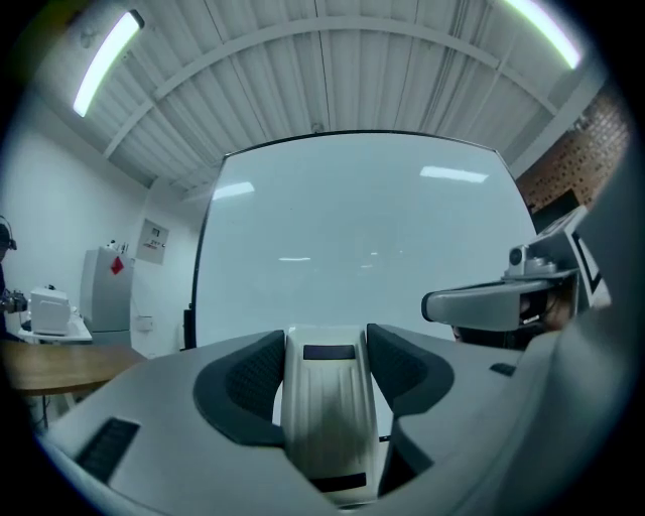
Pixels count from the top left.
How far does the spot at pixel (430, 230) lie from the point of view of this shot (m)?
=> It's roughly 0.287 m from the lens.
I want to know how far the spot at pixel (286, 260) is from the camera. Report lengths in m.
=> That's 0.332 m.
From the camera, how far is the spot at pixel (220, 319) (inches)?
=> 12.4 in.
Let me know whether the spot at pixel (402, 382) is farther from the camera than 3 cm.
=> Yes
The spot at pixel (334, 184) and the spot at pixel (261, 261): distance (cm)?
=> Approximately 25.6 cm.
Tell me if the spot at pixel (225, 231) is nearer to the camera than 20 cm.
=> No
